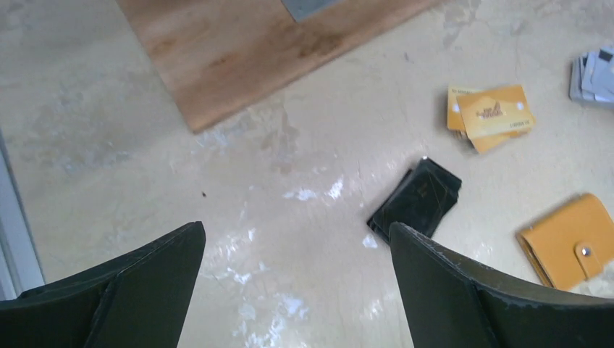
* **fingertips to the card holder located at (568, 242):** 0.37 m
